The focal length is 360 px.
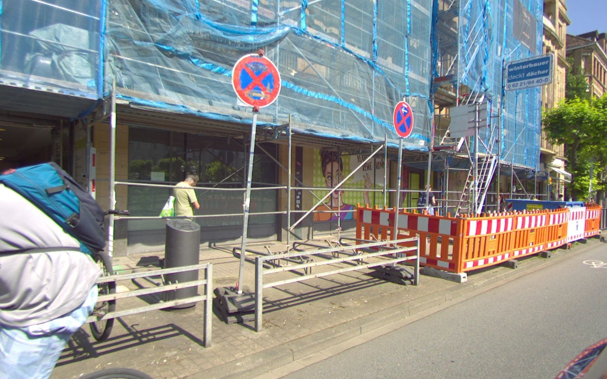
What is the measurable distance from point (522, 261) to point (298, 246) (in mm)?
4987

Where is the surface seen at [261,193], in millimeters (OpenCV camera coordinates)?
(-1136, 103, 9476)

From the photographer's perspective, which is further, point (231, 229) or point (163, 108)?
point (231, 229)

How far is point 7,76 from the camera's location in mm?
4157

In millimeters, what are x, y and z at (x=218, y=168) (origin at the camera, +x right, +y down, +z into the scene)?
(-2069, -485, 8637)

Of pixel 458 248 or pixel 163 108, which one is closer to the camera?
pixel 163 108

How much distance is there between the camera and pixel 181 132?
7925 millimetres

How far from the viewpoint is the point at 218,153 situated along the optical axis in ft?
28.4

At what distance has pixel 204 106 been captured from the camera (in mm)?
6022

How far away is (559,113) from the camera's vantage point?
1883 centimetres

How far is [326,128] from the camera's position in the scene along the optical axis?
8.00 meters

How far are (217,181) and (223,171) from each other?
144 centimetres

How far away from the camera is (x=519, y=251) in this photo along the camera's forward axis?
7.88 meters

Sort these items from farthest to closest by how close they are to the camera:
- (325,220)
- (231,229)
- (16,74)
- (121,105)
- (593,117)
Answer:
(593,117)
(325,220)
(231,229)
(121,105)
(16,74)

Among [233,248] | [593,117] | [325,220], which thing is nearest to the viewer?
[233,248]

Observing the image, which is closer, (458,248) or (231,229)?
(231,229)

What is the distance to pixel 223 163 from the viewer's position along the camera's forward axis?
28.5 ft

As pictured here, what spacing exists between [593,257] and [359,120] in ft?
22.6

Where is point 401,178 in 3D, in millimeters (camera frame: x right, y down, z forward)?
(3215, -339, 11989)

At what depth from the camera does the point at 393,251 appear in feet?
28.5

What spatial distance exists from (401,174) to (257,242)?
216 inches

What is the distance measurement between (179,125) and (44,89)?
9.22 ft

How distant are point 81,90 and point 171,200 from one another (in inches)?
78.4
